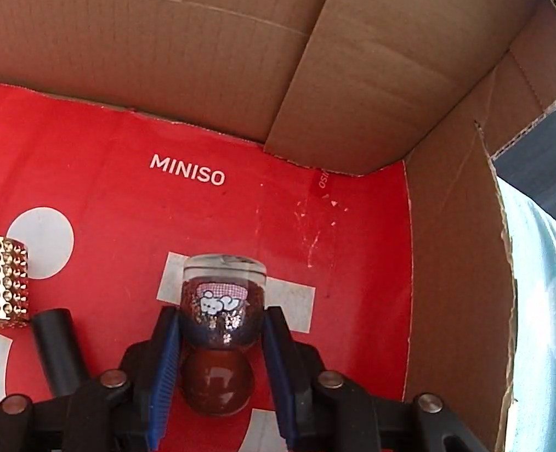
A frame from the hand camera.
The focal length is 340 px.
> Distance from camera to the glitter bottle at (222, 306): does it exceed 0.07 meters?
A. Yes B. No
A
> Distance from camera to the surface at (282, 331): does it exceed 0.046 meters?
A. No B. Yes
B
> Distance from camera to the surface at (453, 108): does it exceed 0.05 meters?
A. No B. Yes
B
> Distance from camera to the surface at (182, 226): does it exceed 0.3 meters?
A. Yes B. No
B
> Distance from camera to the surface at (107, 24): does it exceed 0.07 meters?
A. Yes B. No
A
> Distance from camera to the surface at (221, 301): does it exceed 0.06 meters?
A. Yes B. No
A
